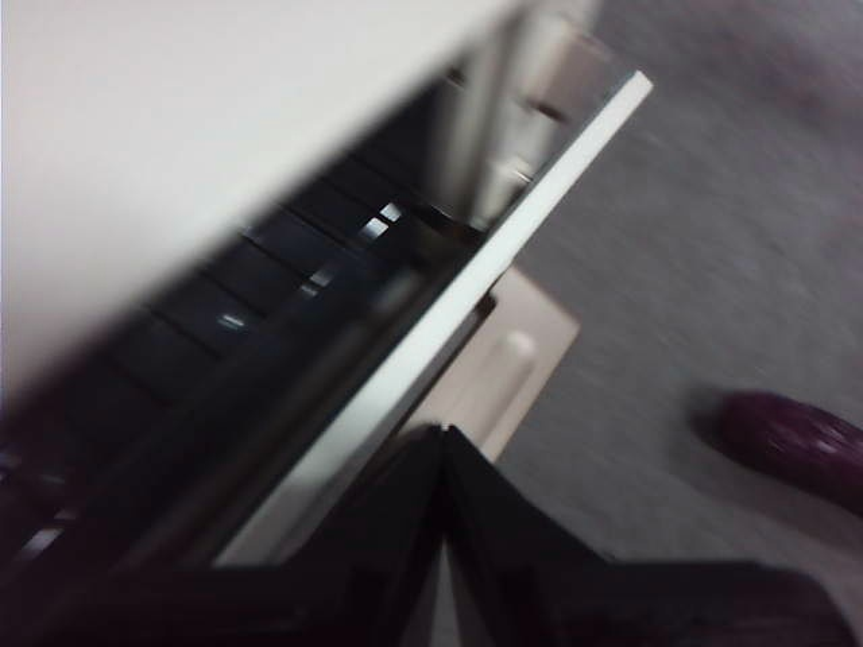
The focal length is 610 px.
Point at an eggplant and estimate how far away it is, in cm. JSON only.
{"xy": [796, 437], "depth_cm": 31.1}
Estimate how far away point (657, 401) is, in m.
0.345
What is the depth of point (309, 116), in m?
0.143
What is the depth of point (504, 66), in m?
0.210
